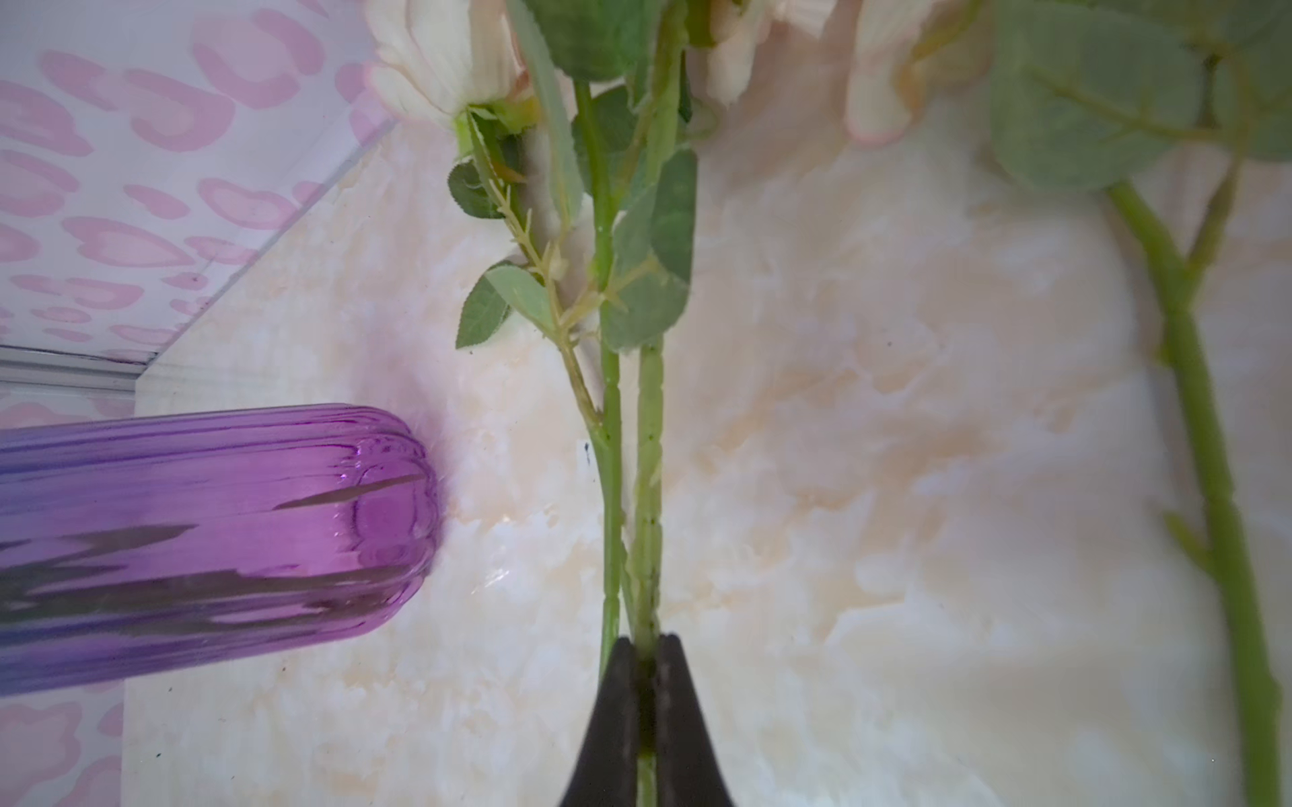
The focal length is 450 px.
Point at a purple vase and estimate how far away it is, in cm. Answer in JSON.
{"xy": [217, 536], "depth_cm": 15.8}
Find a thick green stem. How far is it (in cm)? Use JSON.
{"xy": [1159, 247], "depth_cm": 10.2}
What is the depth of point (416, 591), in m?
0.226
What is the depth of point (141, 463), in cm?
14.7
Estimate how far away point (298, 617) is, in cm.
18.4
